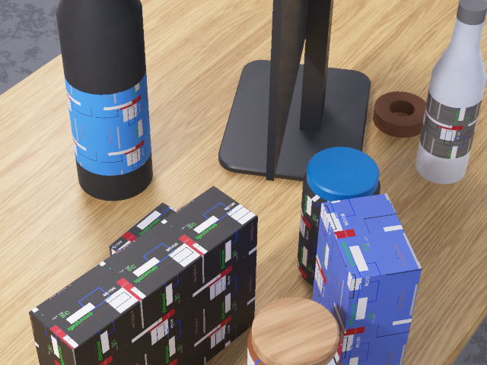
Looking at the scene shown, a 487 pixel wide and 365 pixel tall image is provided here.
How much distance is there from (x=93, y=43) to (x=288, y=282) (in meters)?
0.322

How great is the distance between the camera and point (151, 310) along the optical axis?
86.5 centimetres

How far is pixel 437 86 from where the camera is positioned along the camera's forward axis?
110.5 centimetres

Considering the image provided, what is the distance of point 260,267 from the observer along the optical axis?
1.087 meters

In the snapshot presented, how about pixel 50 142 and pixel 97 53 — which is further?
pixel 50 142

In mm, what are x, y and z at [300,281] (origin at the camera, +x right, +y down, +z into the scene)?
(60, 106, 1072)

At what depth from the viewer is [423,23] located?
1.431 metres

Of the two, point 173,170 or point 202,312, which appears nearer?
point 202,312

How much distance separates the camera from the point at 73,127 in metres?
1.110

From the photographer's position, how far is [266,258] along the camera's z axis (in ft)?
3.595

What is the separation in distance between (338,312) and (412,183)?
30.5 centimetres

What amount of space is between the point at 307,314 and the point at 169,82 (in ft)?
1.750

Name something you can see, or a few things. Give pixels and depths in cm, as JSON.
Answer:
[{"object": "monitor", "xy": [304, 121], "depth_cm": 122.9}]

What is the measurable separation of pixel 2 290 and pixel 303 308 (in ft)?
1.163

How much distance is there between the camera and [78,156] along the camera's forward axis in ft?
3.722

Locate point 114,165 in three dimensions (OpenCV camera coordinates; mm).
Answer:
(-144, -19, 1121)

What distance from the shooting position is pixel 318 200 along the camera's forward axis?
3.218ft

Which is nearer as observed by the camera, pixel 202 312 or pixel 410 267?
pixel 410 267
